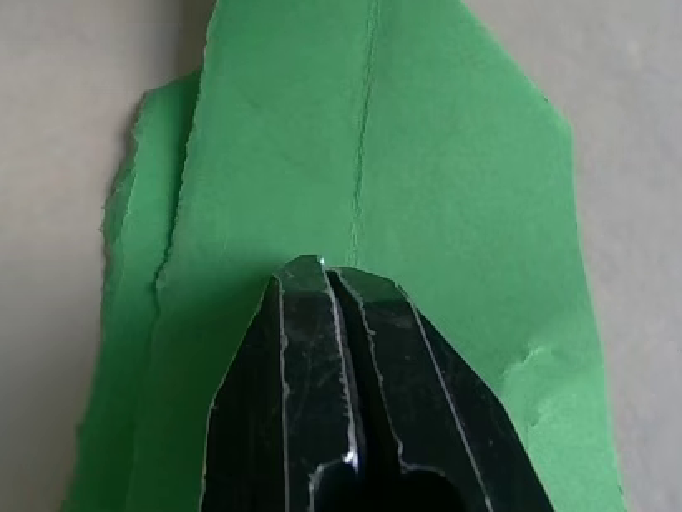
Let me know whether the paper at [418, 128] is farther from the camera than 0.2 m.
No
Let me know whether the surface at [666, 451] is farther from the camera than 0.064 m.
Yes
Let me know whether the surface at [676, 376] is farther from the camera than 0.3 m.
No
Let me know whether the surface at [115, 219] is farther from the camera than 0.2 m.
No
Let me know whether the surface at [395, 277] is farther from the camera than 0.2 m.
No
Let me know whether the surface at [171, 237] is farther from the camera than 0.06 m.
Yes
